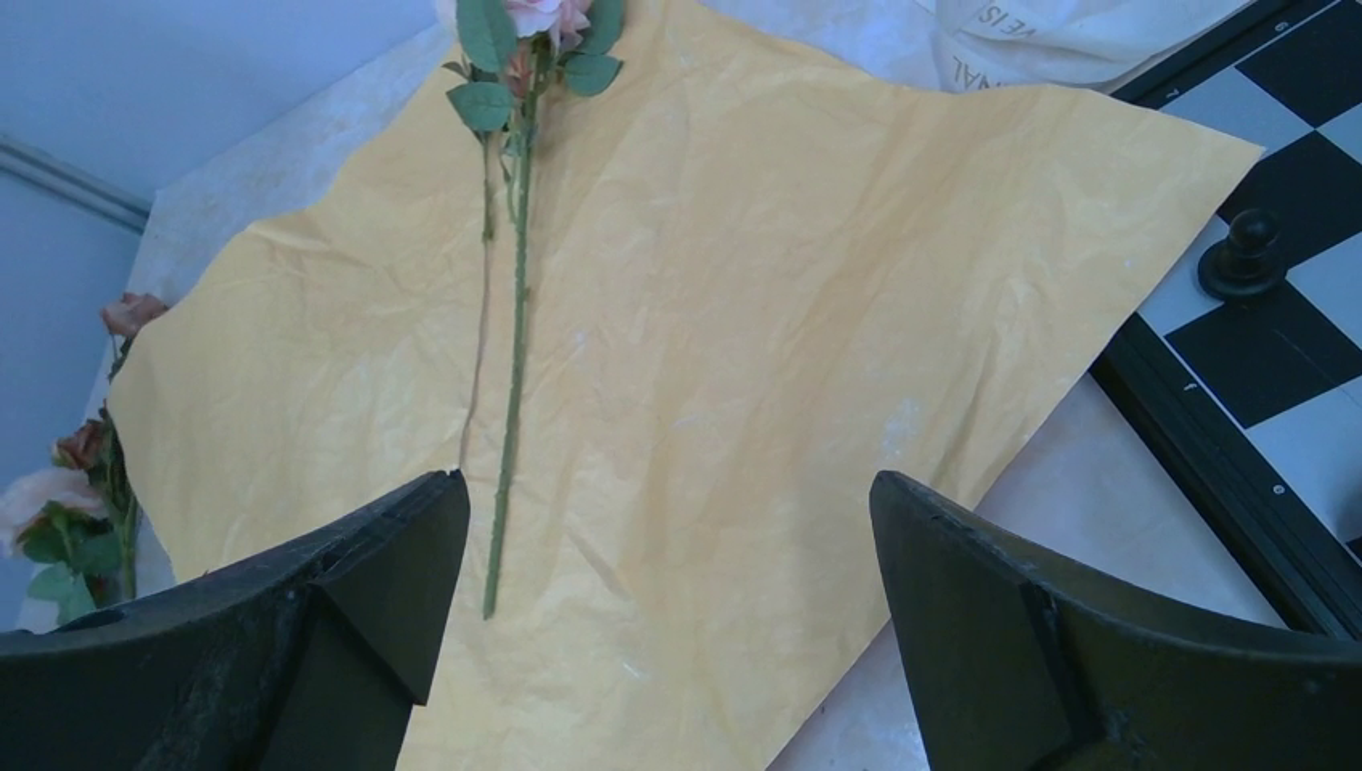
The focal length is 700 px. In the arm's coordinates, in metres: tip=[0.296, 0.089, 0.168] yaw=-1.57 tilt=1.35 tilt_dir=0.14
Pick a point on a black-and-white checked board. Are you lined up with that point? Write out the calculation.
Black-and-white checked board: at (1227, 376)
Spot straight below the gripper: (846, 579)
Error right in the picture ≈ 0.124 m
Error up in the picture ≈ 0.046 m
Picture right, in the arm's axes = (cos(yaw), sin(yaw)) = (cos(-1.57), sin(-1.57)) = (0.001, -1.000)
Picture up, in the arm's axes = (-sin(yaw), cos(yaw)) = (1.000, 0.001)
Move = error right × picture right + error up × picture up = 0.124 × (0.001, -1.000) + 0.046 × (1.000, 0.001) = (0.046, -0.124) m
Target = tip + move = (0.296, 0.089) + (0.046, -0.124) = (0.342, -0.035) m
Length of the move = √(0.046² + (-0.124)²) = 0.132 m
Lined up (within 0.02 m)? 0.132 ≥ 0.02, so no
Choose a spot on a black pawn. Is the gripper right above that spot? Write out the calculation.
Black pawn: at (1240, 272)
Spot straight below the gripper: (846, 579)
Error right in the picture ≈ 0.134 m
Error up in the picture ≈ 0.072 m
Picture right, in the arm's axes = (cos(yaw), sin(yaw)) = (cos(-1.57), sin(-1.57)) = (0.001, -1.000)
Picture up, in the arm's axes = (-sin(yaw), cos(yaw)) = (1.000, 0.001)
Move = error right × picture right + error up × picture up = 0.134 × (0.001, -1.000) + 0.072 × (1.000, 0.001) = (0.072, -0.134) m
Target = tip + move = (0.296, 0.089) + (0.072, -0.134) = (0.368, -0.045) m
Length of the move = √(0.072² + (-0.134)²) = 0.152 m
Lined up (within 0.02 m)? 0.152 ≥ 0.02, so no
